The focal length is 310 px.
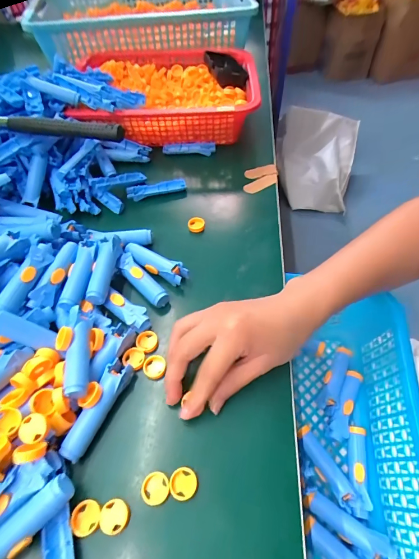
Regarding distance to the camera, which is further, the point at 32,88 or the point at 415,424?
the point at 32,88

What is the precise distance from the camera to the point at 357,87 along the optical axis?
2.073 m

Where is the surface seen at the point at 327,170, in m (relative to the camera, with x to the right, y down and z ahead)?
(0.592, -0.545, 1.575)

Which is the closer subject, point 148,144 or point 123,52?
point 148,144

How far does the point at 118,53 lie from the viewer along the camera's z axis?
1.733 feet

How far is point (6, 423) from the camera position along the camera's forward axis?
22.0cm

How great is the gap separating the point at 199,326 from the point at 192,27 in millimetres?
505

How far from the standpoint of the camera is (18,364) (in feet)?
0.816

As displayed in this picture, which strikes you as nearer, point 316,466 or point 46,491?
point 46,491

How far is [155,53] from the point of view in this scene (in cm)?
51.4

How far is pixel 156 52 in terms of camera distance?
0.517 m

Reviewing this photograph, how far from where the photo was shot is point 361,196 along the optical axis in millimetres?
1670

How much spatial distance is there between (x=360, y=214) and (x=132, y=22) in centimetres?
145.7

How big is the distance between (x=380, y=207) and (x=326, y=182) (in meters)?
0.428

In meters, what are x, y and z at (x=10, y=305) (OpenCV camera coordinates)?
(-0.167, 0.022, 0.265)

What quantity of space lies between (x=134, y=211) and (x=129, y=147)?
105 millimetres

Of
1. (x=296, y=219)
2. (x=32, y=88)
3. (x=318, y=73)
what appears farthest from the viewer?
(x=318, y=73)

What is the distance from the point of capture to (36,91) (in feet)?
1.300

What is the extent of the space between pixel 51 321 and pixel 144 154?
27.5cm

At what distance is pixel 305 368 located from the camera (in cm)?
38.7

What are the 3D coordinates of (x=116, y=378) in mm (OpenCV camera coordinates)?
(-76, 81, 257)

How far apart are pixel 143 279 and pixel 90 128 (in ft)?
0.595

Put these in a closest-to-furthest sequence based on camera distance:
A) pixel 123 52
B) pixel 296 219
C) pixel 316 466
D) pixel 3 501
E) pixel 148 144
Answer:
pixel 3 501 < pixel 316 466 < pixel 148 144 < pixel 123 52 < pixel 296 219
